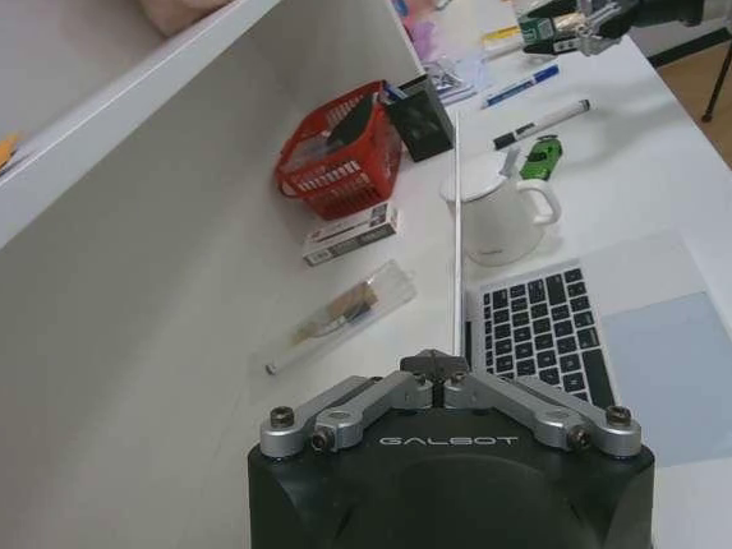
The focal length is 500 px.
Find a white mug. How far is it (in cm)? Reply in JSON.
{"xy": [505, 220], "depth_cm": 51.8}
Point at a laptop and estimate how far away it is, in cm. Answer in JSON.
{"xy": [618, 324], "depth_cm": 41.5}
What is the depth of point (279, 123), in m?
0.872
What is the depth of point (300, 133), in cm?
90.3
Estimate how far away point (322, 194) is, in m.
0.772
